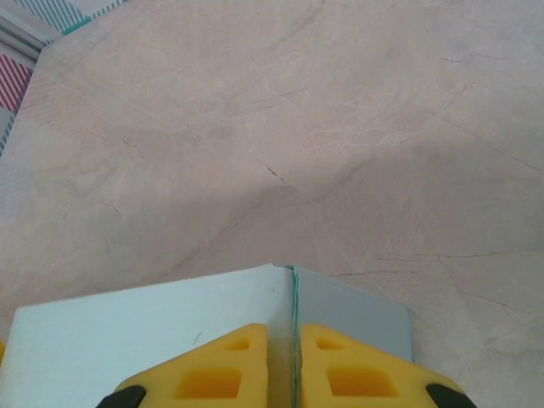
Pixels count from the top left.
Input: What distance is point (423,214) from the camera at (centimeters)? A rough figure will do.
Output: 18 cm
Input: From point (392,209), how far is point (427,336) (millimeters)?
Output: 63 mm
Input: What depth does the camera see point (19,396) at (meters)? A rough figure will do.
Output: 0.15 m
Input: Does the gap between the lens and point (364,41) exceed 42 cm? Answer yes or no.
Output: no
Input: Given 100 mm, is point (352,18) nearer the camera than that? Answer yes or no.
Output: no
